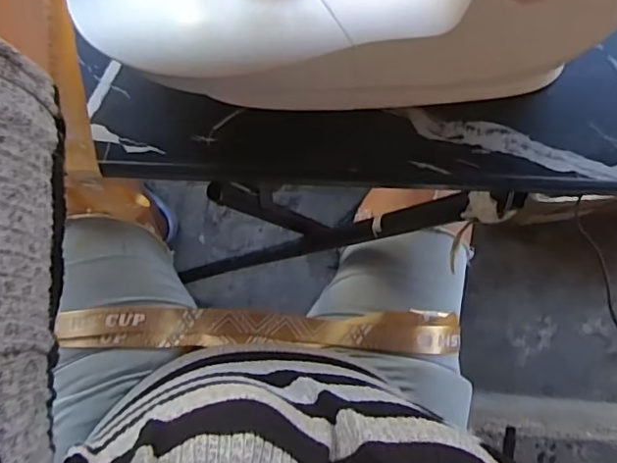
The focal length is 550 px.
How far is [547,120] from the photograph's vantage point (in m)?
0.399

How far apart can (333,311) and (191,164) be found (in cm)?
29.7

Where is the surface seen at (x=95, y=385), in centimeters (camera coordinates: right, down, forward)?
(-20.9, 15.1, 54.0)

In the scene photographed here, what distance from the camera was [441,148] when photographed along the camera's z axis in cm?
39.5

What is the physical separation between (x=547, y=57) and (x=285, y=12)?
0.566ft

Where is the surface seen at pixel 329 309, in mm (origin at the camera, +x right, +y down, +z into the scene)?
(24, 92, 647)

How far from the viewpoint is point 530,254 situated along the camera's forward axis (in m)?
1.073

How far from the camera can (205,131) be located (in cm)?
40.0

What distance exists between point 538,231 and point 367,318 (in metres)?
0.613

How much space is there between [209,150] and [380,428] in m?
0.226

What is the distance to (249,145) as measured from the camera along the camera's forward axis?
0.408m

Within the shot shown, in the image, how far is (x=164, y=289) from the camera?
621mm

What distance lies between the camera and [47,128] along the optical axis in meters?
0.140

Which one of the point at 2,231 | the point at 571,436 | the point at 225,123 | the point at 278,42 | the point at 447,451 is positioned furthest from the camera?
the point at 571,436

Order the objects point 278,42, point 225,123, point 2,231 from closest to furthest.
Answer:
point 2,231
point 278,42
point 225,123

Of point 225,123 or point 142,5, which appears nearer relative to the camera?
point 142,5

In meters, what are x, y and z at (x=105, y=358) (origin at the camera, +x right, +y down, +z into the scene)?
(-0.201, 0.126, 0.543)

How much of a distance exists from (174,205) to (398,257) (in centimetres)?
64.7

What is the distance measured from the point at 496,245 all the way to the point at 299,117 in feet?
2.526

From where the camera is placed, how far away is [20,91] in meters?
0.129

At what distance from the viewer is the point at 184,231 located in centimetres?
112.1

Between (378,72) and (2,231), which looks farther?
(378,72)

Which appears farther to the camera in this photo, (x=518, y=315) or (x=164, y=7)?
(x=518, y=315)
